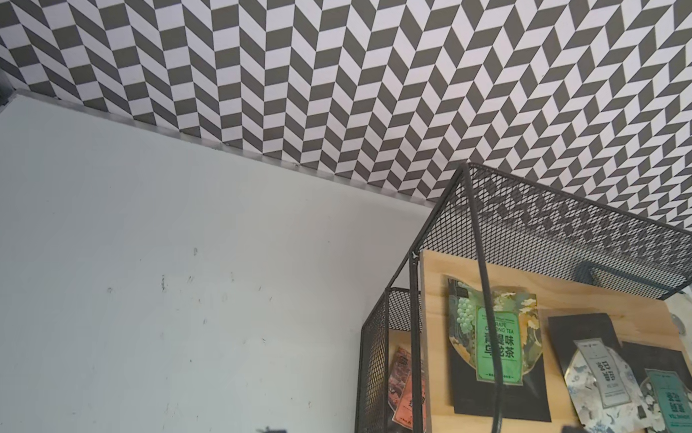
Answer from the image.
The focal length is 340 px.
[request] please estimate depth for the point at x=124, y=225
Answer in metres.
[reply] about 0.412 m
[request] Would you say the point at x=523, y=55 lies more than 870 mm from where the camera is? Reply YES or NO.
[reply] NO
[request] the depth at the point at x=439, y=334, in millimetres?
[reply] about 233 mm
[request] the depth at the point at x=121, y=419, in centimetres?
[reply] about 30.7 cm
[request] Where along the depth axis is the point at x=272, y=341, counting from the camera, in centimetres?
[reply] about 36.4 cm
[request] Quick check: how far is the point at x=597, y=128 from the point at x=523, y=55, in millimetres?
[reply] about 172 mm
